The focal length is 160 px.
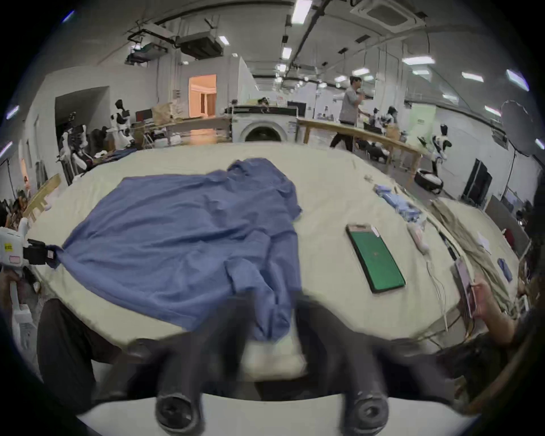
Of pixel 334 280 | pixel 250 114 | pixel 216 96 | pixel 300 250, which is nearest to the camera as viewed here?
pixel 334 280

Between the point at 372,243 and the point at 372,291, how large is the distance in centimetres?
11.0

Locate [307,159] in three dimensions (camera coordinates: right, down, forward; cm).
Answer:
(16.1, -26.6, 69.7)

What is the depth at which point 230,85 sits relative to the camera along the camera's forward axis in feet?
14.30

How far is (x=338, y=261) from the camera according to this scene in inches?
9.98

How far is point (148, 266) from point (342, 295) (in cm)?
30.5

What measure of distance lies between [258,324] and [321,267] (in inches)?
5.23

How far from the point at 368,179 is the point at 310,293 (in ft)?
1.93

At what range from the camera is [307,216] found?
34.8cm

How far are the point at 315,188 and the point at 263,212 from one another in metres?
0.23

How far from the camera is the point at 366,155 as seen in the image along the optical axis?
11.998 feet

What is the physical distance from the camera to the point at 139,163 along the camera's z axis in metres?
0.64

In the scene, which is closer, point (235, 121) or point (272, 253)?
point (272, 253)

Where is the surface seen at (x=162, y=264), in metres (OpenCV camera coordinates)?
(-0.176, 0.074, 0.213)

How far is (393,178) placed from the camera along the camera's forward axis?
8.176ft

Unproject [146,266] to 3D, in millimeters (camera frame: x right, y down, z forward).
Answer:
(-204, 79, 203)

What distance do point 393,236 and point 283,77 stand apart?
8.40m

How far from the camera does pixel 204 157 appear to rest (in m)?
0.67

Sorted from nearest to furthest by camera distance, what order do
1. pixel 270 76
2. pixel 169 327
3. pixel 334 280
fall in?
pixel 169 327 < pixel 334 280 < pixel 270 76

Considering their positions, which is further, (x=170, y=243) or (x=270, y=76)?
(x=270, y=76)

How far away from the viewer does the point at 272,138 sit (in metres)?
1.39

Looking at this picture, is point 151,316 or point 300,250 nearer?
point 151,316

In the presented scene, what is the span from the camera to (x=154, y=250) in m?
0.23
